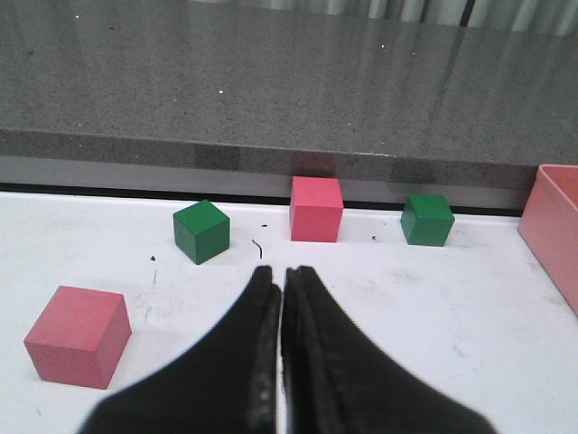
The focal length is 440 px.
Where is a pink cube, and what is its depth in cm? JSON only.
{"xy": [316, 209], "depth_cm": 53.6}
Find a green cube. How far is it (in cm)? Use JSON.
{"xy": [201, 231], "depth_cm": 49.6}
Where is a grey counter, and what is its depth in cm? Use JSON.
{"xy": [270, 82], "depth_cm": 72.2}
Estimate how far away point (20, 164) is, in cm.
57.5
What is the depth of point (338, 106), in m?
0.68
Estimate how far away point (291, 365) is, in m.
0.10
